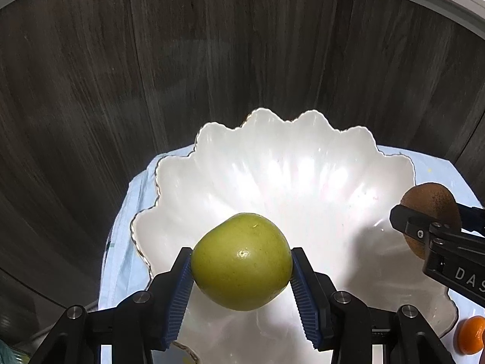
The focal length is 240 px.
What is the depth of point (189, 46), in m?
0.283
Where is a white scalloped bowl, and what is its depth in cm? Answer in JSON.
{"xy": [325, 183], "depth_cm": 26.1}
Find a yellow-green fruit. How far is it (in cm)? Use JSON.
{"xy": [243, 261], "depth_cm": 8.9}
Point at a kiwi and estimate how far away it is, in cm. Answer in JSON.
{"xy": [432, 199], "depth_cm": 12.5}
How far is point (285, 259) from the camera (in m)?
0.096
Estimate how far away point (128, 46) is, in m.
0.228
